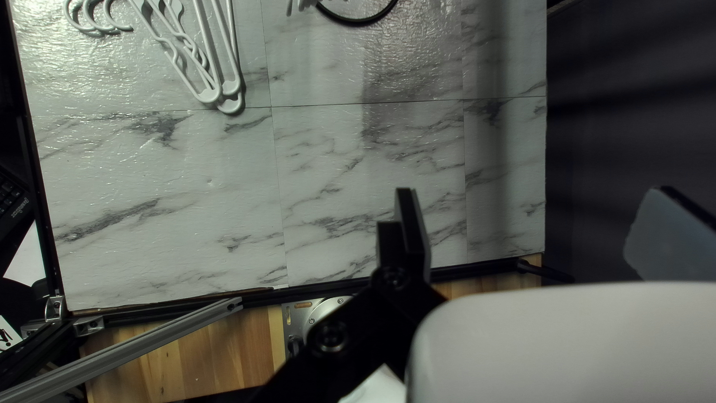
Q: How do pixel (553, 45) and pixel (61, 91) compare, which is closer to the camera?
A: pixel (61, 91)
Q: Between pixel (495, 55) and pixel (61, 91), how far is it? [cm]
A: 64.3
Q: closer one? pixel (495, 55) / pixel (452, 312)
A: pixel (452, 312)
